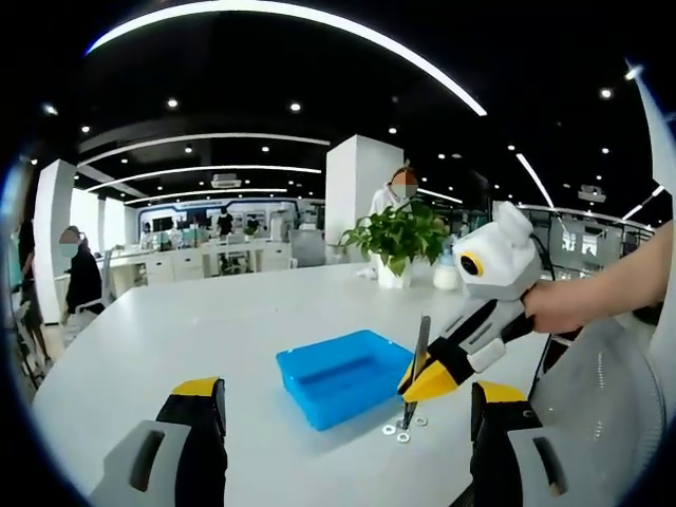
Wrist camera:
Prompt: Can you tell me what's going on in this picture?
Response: Someone is holding a white, black and yellow gripper over small rings next to a blue tray on a white table, in a large office-like room with a dark ceiling.

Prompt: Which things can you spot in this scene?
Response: There's a blue tray, a potted plant, a few small metal rings, a hand-held gripper with yellow tips, a white table and some people in the background.

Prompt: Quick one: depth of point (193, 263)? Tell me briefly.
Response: In camera coordinates, point (193, 263) has a depth of 6.7 feet.

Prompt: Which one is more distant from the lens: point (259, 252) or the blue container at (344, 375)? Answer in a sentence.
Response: Of point (259, 252) and the blue container at (344, 375), the more remote from the camera is point (259, 252).

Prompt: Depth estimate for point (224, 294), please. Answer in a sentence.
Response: From the viewpoint of this photo, point (224, 294) is 2.3 feet away.

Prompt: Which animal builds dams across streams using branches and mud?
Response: The beaver.

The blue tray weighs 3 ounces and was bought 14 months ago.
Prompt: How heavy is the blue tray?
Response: The blue tray weighs 3 ounces.

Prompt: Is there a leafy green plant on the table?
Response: Yes, in a white pot.

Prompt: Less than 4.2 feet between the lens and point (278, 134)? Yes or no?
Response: no

